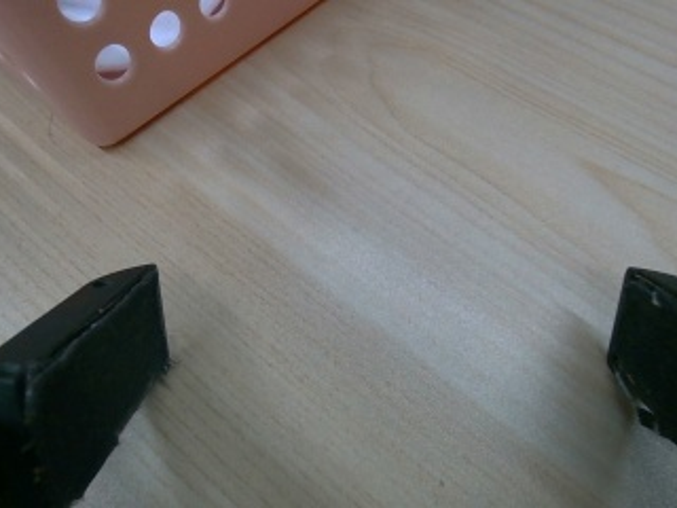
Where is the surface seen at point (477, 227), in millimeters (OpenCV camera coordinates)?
(42, -8, 138)

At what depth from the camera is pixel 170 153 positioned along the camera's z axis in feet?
0.515

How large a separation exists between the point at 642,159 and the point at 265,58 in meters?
0.137

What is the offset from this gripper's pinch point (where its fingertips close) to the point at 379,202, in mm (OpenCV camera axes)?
(2, -23, 32)

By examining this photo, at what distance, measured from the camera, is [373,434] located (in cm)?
11.4

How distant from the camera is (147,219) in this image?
146mm

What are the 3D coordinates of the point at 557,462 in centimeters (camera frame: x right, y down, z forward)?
(5.3, 5.0, 10.9)

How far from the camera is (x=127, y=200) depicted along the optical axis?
5.88 inches

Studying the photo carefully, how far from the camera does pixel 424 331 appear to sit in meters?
0.125

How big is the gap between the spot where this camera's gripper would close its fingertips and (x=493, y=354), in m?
0.038

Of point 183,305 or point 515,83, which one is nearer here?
point 183,305

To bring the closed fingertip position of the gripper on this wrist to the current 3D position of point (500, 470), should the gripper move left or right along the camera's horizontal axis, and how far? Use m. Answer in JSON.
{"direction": "right", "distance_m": 0.028}

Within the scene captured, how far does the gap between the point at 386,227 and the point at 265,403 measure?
6.1 cm

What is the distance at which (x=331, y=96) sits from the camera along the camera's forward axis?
165 mm

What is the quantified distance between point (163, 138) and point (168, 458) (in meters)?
0.103

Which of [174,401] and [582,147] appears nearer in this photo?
[174,401]

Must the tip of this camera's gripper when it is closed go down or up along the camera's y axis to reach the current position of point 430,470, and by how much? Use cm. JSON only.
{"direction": "down", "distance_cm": 4.6}

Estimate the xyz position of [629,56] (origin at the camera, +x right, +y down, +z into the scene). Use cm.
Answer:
(10.8, -7.4, 16.8)

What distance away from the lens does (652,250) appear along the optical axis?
0.132 metres

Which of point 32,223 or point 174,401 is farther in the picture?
point 32,223

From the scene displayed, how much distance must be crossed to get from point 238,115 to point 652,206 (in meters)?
0.139

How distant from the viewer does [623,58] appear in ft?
0.549

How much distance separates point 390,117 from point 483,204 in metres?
0.045

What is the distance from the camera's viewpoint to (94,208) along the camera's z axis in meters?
0.149

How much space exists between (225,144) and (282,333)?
70mm
